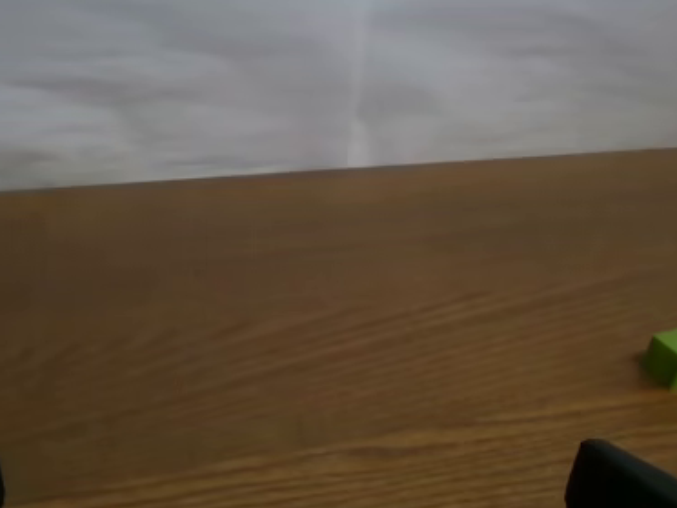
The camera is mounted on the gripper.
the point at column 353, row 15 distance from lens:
0.605 m
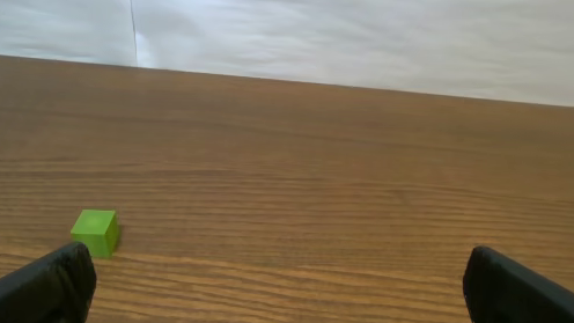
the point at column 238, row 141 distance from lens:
0.469 m
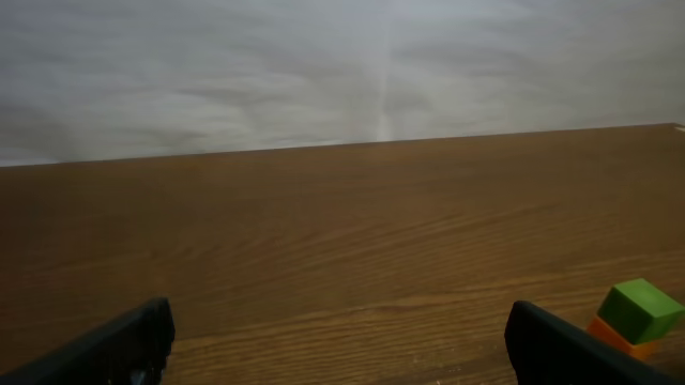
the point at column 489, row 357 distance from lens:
0.283 m
